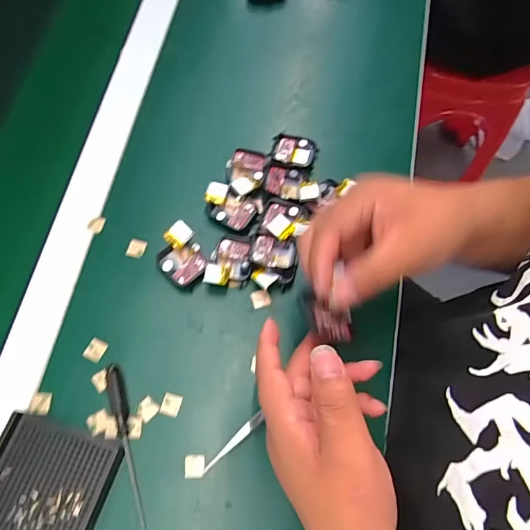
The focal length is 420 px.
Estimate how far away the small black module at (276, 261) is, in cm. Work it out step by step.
Opposite edges: (280, 240), (281, 289)
Actual size: about 4.5 cm
Apparent size = sqrt((281 - 280)^2 + (289 - 240)^2) = 49 px
Distance = focal length * actual size / apparent size = 420 * 4.5 / 49 = 38.6 cm
